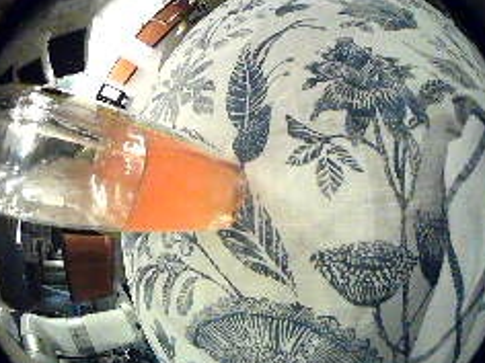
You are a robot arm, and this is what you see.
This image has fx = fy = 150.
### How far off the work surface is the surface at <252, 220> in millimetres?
around 0 mm

